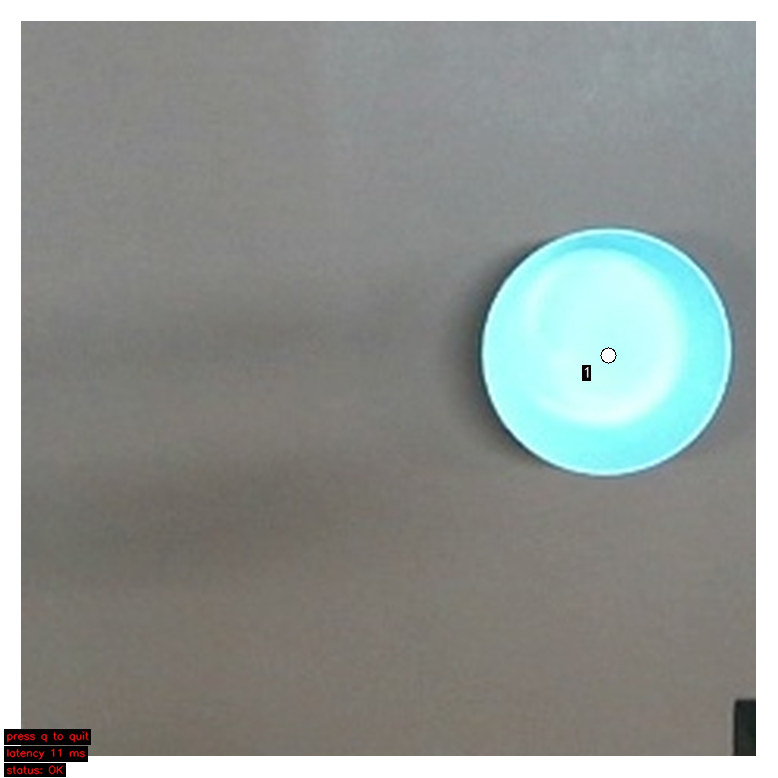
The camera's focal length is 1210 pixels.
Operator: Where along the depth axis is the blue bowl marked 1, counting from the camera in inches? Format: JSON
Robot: {"estimate_in": 24.0}
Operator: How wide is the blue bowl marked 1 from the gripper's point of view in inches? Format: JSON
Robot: {"estimate_in": 4.9}
